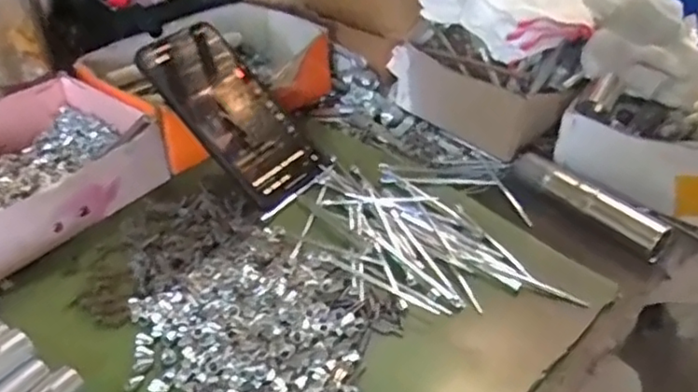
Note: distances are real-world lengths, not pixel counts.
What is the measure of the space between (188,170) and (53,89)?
0.136 metres

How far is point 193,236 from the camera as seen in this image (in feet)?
1.451

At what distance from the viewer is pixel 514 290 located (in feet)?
1.359

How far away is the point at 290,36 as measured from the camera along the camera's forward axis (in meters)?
0.613

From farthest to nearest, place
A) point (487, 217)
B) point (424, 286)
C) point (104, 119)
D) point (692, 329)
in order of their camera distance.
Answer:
point (692, 329)
point (104, 119)
point (487, 217)
point (424, 286)

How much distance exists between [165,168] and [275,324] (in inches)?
7.36

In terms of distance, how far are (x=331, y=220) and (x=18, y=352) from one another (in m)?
0.218

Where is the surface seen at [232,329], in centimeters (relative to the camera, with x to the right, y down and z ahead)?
(-7.1, 8.1, 38.0)

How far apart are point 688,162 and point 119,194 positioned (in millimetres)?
414

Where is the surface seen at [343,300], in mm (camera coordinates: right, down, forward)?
(-3, 67, 404)

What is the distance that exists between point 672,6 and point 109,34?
0.558m

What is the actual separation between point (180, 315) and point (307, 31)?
31.7 centimetres

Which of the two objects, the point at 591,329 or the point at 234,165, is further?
the point at 234,165

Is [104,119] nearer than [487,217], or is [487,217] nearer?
[487,217]

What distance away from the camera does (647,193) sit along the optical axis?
0.477m

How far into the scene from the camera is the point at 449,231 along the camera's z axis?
1.478 feet

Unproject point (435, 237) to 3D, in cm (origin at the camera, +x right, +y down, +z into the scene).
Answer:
(6.1, 2.9, 44.3)

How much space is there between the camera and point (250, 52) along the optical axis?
65.9cm

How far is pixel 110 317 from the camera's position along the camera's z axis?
1.293ft

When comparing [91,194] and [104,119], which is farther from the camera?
[104,119]

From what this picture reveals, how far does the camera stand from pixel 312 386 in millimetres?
353

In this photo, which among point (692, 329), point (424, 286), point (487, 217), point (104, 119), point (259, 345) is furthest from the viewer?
point (692, 329)

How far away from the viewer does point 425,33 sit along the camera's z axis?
1.886 feet
